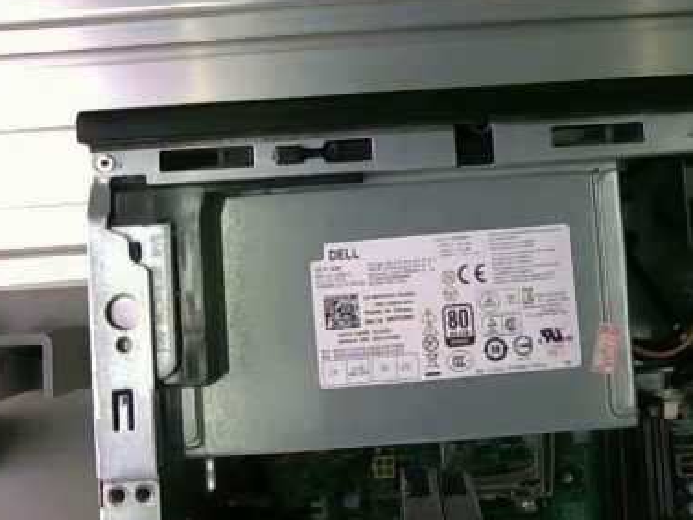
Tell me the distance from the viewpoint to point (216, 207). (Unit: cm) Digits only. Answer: 21.4
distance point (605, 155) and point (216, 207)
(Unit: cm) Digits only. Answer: 11.3
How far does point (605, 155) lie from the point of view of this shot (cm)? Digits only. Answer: 20.4
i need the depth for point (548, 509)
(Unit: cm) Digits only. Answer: 35.1
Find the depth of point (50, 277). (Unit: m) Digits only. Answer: 0.382
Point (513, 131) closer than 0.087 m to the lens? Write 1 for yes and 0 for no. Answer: 0
